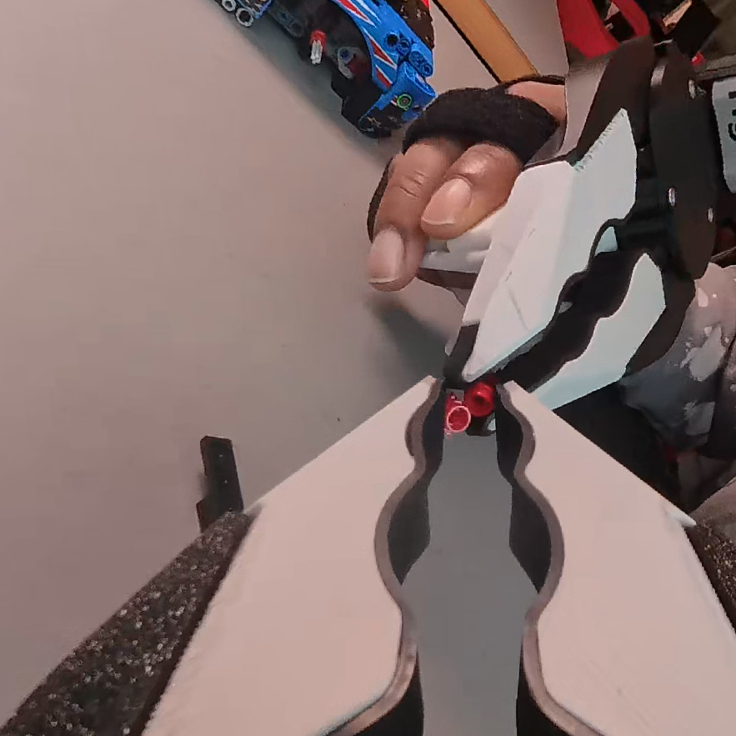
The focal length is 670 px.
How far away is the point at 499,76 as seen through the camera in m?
0.659

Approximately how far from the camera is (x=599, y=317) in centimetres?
17.9

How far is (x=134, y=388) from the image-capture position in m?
0.197

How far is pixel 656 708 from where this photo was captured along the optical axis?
6.2 centimetres

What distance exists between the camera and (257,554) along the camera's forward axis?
90mm

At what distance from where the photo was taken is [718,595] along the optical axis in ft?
0.244

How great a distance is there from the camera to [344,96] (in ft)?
1.273

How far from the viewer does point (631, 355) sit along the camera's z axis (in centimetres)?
19.5

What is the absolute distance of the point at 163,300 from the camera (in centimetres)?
22.2
